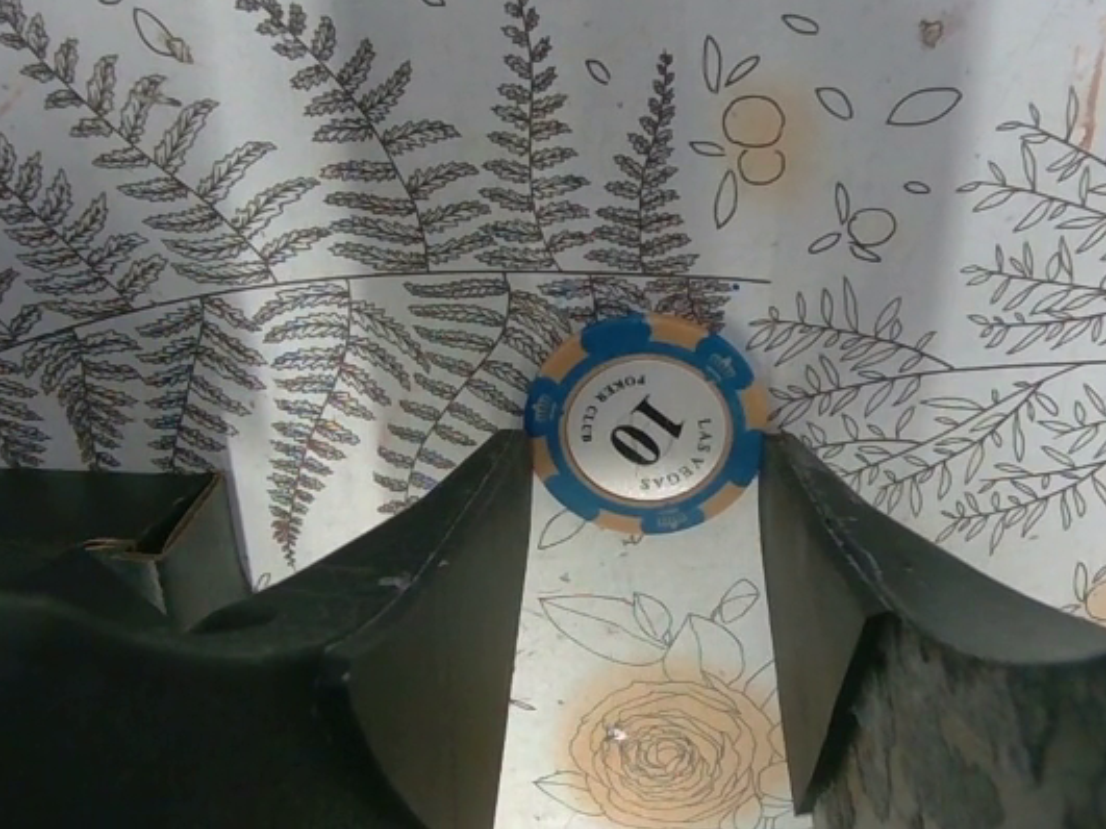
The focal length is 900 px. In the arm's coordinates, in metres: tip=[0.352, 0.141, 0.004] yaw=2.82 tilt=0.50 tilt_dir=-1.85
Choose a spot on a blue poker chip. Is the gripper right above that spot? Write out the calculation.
Blue poker chip: at (644, 405)
Going straight down, the gripper lands at: (645, 449)
Offset right in the image ≈ -0.001 m
Offset up in the image ≈ 0.008 m
Image right, in the arm's axes = (cos(yaw), sin(yaw)) = (cos(2.82), sin(2.82)) = (-0.949, 0.316)
Image up, in the arm's axes = (-sin(yaw), cos(yaw)) = (-0.316, -0.949)
Move = offset right × image right + offset up × image up = -0.001 × (-0.949, 0.316) + 0.008 × (-0.316, -0.949) = (-0.002, -0.008) m
Target = tip + move = (0.352, 0.141) + (-0.002, -0.008) = (0.350, 0.133) m
Distance to move = √((-0.002)² + (-0.008)²) = 0.008 m
Lined up (within 0.02 m)? 0.008 < 0.02, so yes
